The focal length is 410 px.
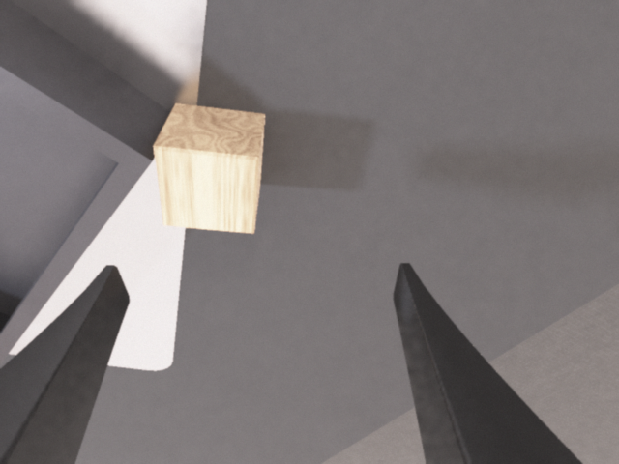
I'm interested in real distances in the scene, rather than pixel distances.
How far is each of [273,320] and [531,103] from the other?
6.54 inches

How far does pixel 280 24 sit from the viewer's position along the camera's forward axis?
0.443 ft

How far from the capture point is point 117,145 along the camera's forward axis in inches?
4.98

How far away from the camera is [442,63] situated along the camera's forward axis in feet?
0.47

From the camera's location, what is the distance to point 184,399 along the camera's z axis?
29.7 cm

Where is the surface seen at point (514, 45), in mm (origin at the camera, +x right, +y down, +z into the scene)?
(70, -63, 141)

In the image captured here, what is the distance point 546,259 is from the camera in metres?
0.21

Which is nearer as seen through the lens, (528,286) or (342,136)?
(342,136)

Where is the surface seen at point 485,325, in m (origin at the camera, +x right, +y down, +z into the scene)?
(0.104, 0.055, 0.246)

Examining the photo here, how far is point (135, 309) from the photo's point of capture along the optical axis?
229 mm

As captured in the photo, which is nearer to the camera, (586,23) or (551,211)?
(586,23)

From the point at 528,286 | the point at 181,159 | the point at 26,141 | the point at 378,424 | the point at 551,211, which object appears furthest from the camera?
the point at 378,424

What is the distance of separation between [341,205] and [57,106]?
0.11m

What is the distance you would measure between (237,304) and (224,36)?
0.14 meters

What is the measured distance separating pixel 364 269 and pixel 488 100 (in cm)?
9.8

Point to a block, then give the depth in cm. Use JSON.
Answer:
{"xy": [210, 168], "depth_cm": 13.3}

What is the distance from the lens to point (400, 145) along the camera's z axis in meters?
0.17

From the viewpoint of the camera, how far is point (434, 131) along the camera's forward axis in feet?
0.53
